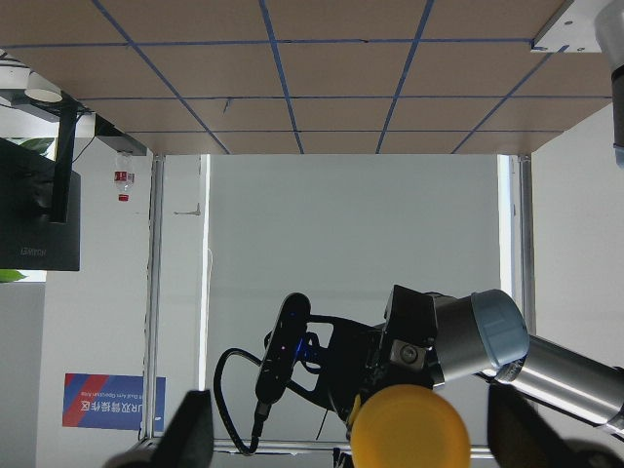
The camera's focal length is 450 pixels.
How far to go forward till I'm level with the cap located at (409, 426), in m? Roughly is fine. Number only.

0.02

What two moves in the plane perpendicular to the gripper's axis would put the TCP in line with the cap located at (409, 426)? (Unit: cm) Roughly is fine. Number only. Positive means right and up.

(3, -2)

